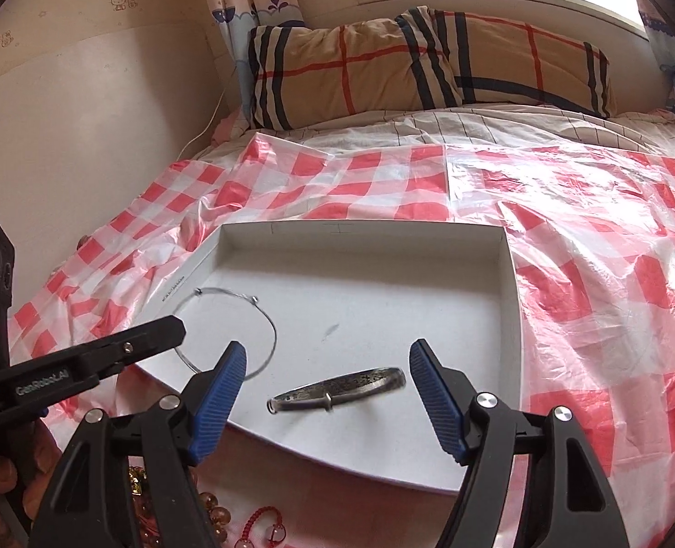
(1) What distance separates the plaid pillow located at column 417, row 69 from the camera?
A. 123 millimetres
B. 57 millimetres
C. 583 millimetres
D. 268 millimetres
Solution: C.
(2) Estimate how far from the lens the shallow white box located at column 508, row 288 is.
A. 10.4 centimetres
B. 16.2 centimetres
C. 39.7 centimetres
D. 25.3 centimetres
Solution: B.
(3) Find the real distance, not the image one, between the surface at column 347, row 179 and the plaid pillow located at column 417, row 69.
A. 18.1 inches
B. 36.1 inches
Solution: A.
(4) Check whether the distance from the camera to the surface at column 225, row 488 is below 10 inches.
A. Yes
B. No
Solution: A.
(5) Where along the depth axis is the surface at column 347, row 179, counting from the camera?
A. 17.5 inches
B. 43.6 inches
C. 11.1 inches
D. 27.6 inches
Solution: A.
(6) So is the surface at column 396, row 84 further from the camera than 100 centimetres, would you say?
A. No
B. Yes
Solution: A.
